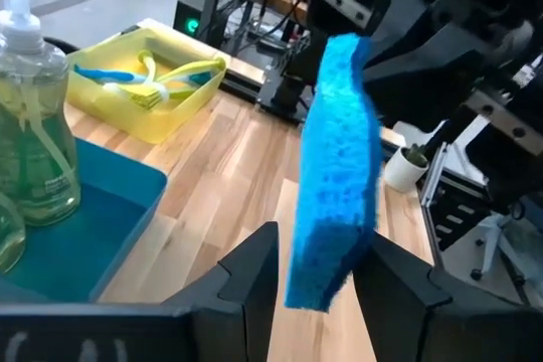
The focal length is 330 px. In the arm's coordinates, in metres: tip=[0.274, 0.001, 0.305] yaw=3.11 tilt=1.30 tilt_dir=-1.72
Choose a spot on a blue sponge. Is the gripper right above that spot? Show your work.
Blue sponge: at (338, 172)
Where the gripper would land: (320, 240)
Offset right in the picture ~ -0.011 m, ignoring height (the point only appears right of the landing spot because of the viewpoint)
Offset up in the picture ~ -0.008 m, ignoring height (the point only appears above the landing spot because of the viewpoint)
Picture right, in the arm's axes = (cos(yaw), sin(yaw)) = (cos(3.11), sin(3.11)) = (-1.000, 0.032)
Picture up, in the arm's axes = (-sin(yaw), cos(yaw)) = (-0.032, -1.000)
Move = offset right * picture right + offset up * picture up = -0.011 * (-1.000, 0.032) + (-0.008) * (-0.032, -1.000) = (0.011, 0.008) m
New position = tip + move = (0.274, 0.001) + (0.011, 0.008) = (0.285, 0.009) m
Distance to move = sqrt(0.011**2 + 0.008**2) = 0.014 m
Lined up (within 0.02 m)? 0.014 < 0.02, so yes
